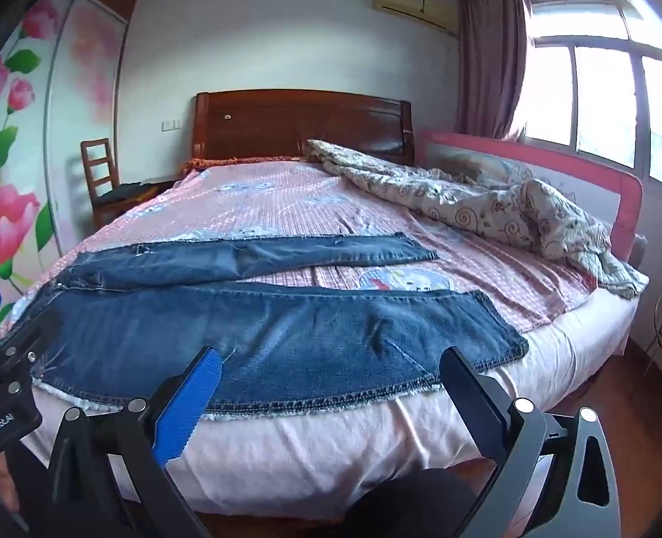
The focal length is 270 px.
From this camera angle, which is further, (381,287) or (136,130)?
(136,130)

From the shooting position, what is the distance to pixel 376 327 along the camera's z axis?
1.223 feet

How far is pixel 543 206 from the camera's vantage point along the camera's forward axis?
60.7cm

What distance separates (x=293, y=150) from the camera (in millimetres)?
2196

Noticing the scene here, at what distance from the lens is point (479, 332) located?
0.370 meters

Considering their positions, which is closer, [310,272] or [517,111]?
[310,272]

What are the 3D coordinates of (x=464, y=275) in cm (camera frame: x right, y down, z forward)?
(28.8, 1.4, 53.3)

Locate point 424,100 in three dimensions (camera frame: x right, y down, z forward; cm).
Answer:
(99.4, -180.0, 235.0)

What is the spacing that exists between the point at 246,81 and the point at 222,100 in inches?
11.09

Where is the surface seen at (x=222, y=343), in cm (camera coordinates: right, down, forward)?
(-14.3, 9.8, 32.7)

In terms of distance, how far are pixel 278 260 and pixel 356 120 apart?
2247 mm

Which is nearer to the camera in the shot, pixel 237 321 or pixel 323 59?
pixel 237 321

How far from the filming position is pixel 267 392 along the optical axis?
0.272 metres

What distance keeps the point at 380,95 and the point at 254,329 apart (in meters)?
2.691

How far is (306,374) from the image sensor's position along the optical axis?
0.299 meters

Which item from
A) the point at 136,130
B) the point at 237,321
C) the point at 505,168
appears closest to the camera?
the point at 237,321

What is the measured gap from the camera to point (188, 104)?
6.158 feet

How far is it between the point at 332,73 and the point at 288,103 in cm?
54.8

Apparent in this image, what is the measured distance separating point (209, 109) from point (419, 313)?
7.960 feet

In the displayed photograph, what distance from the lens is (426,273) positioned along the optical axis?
0.537 m

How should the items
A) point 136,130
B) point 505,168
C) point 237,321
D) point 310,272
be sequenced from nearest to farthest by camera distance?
1. point 237,321
2. point 310,272
3. point 505,168
4. point 136,130

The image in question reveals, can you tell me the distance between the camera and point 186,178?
1.465m

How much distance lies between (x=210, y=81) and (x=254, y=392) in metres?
2.626
